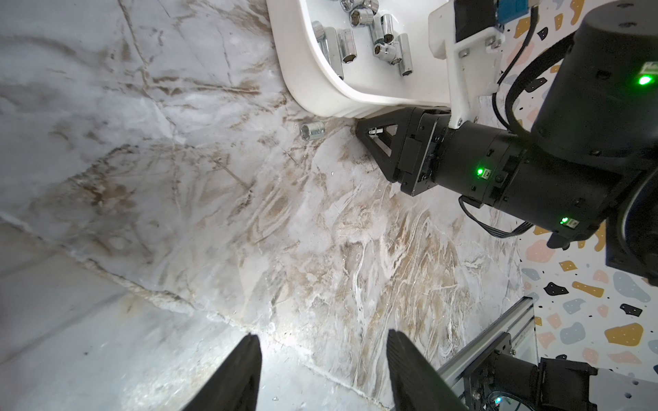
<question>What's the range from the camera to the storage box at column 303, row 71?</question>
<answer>approximately 17.8 cm</answer>
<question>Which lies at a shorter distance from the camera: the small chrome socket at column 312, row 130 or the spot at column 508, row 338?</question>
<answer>the small chrome socket at column 312, row 130</answer>
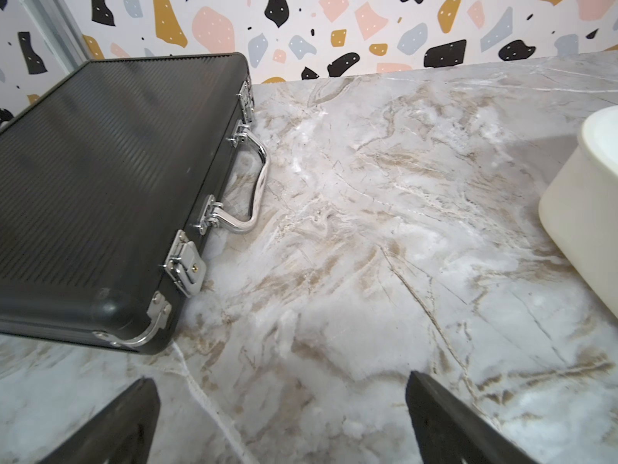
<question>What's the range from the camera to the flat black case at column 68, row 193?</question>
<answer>approximately 16.5 cm</answer>
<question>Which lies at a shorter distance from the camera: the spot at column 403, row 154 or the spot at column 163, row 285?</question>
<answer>the spot at column 163, row 285</answer>
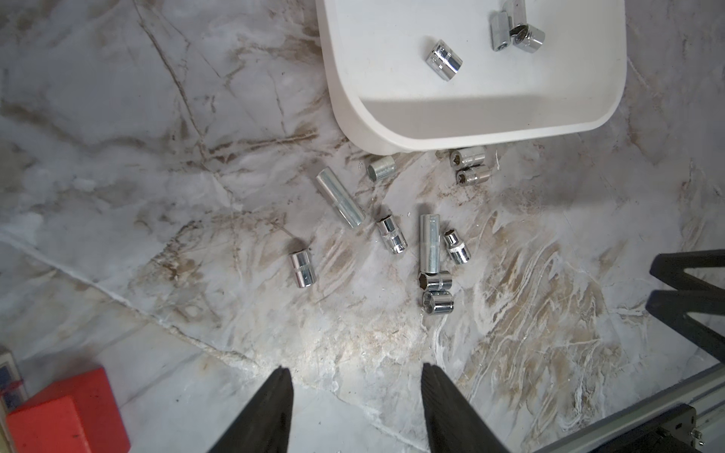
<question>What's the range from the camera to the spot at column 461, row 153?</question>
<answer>approximately 22.2 cm</answer>
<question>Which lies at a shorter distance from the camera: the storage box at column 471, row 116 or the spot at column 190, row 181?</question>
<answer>the spot at column 190, row 181</answer>
